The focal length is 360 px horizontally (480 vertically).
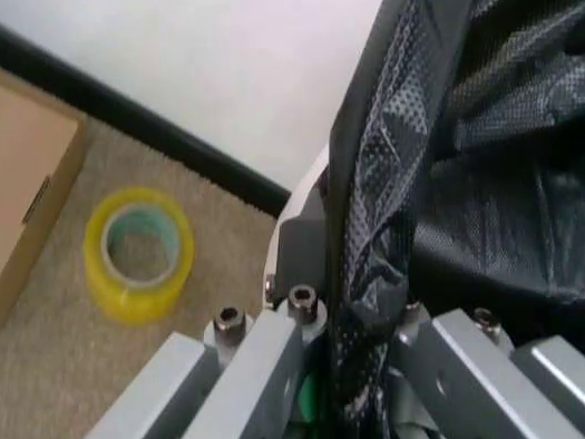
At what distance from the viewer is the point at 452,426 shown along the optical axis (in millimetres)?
76

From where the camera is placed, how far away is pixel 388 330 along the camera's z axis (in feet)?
0.282

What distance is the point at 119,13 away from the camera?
0.410 meters

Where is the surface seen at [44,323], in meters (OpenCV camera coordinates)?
(-0.270, 0.085, 0.396)

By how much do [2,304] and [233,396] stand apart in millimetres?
409

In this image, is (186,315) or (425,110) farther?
(186,315)

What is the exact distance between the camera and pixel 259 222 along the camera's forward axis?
56.5 cm

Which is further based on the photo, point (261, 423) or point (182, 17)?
point (182, 17)

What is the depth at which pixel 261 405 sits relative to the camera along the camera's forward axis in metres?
0.068

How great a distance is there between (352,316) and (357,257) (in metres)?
0.011

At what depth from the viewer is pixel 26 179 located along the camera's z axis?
1.265ft

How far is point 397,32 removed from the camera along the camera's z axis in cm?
8.2

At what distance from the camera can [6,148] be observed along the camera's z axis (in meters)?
0.387

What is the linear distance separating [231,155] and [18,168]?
0.812ft

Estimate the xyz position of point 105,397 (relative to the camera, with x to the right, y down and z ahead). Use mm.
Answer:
(-201, 143, 392)

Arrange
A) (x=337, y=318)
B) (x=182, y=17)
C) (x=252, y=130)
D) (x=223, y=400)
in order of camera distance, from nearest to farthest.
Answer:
(x=223, y=400) < (x=337, y=318) < (x=182, y=17) < (x=252, y=130)

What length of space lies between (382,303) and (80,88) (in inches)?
20.54

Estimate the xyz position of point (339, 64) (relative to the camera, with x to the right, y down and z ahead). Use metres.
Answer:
(0.054, -0.132, 0.406)

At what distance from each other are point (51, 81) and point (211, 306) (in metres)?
0.308

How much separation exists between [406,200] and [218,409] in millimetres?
52

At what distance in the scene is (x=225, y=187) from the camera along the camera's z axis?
21.91 inches

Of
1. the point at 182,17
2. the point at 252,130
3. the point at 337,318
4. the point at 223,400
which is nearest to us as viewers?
the point at 223,400
